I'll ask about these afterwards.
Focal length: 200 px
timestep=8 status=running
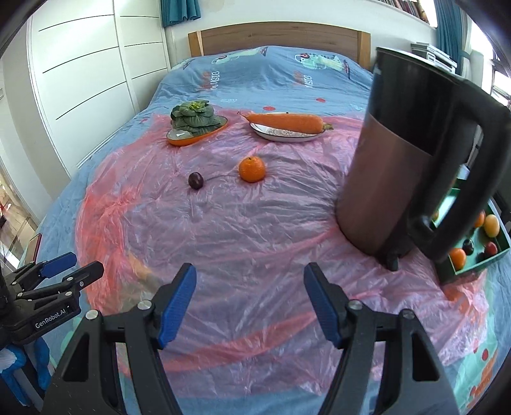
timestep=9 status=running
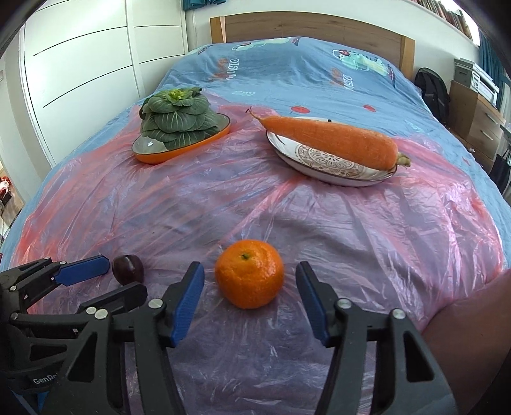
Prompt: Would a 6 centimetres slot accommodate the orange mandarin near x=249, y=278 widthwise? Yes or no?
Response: Yes

